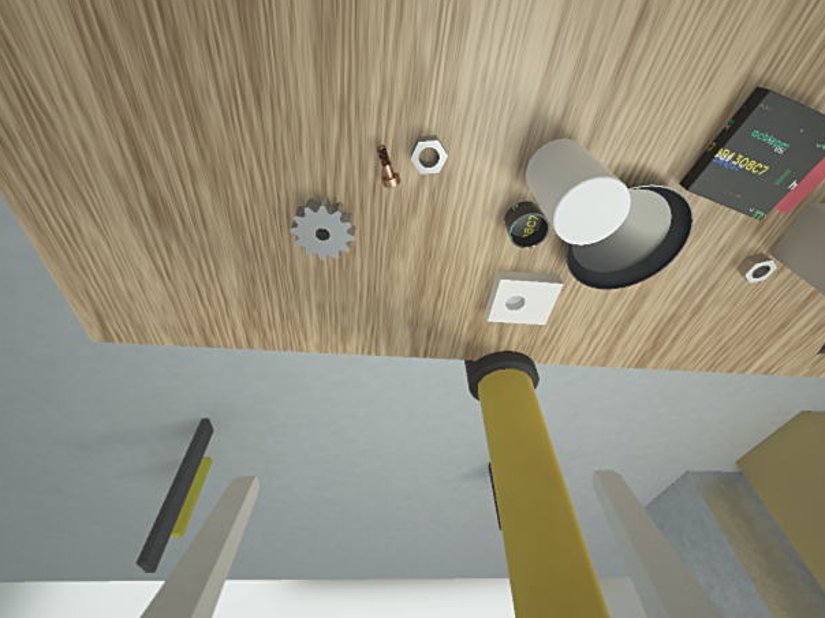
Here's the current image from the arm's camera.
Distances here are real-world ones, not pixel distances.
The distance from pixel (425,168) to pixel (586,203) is 12.5cm.
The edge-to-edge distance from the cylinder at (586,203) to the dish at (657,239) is 1.4cm.
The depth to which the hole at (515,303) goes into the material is 1.1cm.
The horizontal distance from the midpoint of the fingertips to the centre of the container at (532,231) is 12.5cm.
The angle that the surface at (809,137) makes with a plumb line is 81°.
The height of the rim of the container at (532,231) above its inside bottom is 1.8cm.
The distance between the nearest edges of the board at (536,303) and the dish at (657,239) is 1.4cm.
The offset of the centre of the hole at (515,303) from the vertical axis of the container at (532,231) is 9.2cm.
